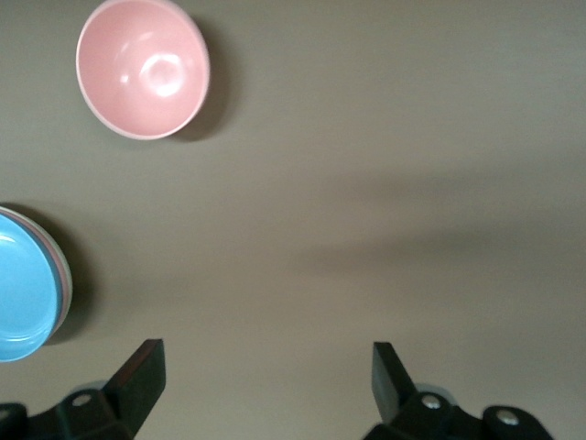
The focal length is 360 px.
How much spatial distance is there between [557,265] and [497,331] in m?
0.109

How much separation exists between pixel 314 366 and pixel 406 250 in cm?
20.2

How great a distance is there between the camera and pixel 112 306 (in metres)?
0.484

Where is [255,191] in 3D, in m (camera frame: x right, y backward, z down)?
(-0.048, -0.435, -0.037)

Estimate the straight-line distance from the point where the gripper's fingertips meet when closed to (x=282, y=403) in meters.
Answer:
0.393

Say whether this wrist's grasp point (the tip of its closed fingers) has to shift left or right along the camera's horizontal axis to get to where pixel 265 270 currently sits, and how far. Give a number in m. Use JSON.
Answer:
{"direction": "left", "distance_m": 0.027}

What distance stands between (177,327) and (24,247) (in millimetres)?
222

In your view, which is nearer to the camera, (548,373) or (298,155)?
(298,155)

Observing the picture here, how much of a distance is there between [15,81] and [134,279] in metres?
0.279

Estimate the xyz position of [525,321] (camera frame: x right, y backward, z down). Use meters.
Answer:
(0.291, -0.445, 0.126)

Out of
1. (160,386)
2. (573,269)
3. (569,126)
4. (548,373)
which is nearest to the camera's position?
(160,386)

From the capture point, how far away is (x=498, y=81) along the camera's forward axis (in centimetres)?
39.0

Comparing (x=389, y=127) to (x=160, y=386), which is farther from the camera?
(x=389, y=127)

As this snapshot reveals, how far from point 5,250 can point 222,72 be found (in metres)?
0.365

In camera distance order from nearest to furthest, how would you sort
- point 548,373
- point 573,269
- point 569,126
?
point 569,126, point 573,269, point 548,373

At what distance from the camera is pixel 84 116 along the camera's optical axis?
42.8 cm

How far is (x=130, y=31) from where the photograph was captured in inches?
15.12

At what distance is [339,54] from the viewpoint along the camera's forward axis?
39.4cm

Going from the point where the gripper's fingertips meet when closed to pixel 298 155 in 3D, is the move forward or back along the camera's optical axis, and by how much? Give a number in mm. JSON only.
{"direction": "forward", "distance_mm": 259}

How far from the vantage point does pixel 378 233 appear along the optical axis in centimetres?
43.7

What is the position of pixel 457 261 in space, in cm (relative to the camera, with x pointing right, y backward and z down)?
(20.0, -43.6, 5.0)

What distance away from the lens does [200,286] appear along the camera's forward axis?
0.469m

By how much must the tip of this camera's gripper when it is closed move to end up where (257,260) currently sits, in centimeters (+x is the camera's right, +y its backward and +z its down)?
(-3.7, -29.2, -0.9)

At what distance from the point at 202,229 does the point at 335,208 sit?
17.0 cm

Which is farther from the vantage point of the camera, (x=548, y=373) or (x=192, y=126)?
(x=548, y=373)

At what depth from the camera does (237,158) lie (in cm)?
42.8

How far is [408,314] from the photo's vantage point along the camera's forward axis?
457mm
